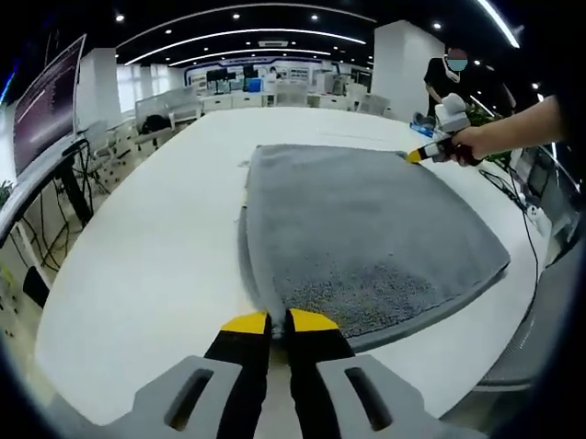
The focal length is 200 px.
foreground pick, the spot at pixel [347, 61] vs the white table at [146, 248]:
white table at [146, 248]
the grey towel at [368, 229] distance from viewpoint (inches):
7
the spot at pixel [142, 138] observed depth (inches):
66
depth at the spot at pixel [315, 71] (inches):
176
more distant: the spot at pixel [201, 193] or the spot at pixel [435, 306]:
spot at pixel [201, 193]
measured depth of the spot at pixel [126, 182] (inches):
11
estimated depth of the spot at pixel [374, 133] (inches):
23
